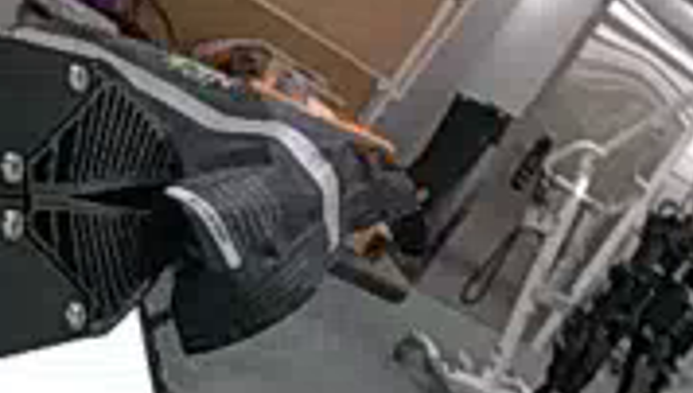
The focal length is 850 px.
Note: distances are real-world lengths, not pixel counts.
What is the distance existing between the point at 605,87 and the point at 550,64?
479 mm

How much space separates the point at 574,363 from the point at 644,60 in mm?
3093

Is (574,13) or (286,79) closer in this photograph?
(286,79)

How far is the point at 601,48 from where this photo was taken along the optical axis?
527.6 cm

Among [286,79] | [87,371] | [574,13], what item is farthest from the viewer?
[574,13]

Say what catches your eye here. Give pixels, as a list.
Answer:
- package (266, 204)

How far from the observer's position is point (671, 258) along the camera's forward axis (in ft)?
9.577

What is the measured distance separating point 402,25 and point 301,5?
490mm

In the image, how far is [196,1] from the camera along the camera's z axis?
3564 mm

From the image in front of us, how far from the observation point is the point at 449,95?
17.869 feet

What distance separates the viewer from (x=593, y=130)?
214.35 inches

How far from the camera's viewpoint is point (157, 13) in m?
3.433

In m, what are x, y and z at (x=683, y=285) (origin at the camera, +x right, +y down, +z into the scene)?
(1.243, 0.332, 3.003)

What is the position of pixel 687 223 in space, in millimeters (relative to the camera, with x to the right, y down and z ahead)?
(1212, 97, 2892)

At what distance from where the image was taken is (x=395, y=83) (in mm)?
3994

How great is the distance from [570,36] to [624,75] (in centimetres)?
54.5

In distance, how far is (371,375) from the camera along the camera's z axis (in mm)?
3296
